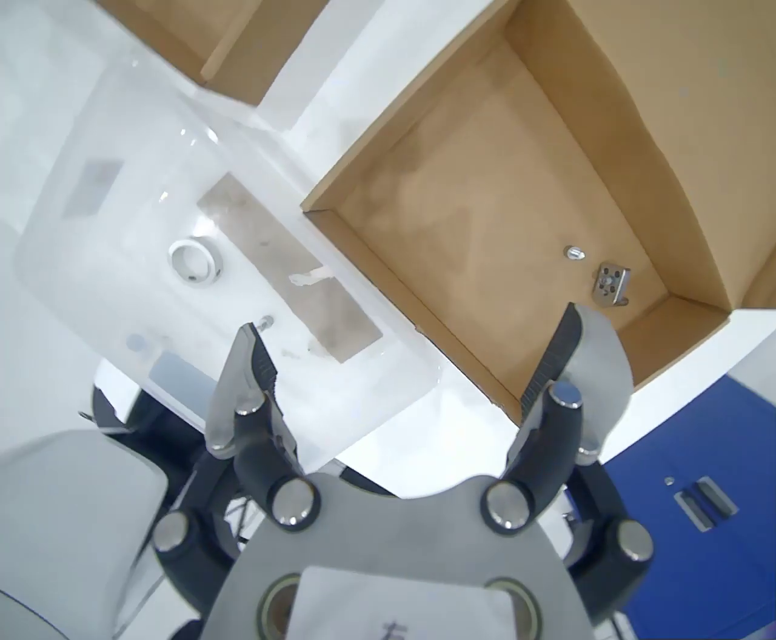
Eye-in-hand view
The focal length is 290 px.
Determine whether the small disc must move left or right to become horizontally centred in the image. Format: JSON
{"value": "right"}

Compared with the small disc, which side is the small screw on in the image, left or right? Format: JSON
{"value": "right"}

Imagine someone sliding the small bolt over to the small screw. Right or left, in the image? Format: JSON
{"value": "left"}

The location of the square metal plate near x=612, y=284: how do I move the small bolt near x=576, y=253 there, using the camera's left/right, up/down and forward/back? Measure in cm. Use signs: + is right and down and forward. Format: JSON
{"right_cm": 3.4, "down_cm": 3.0, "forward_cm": -0.2}

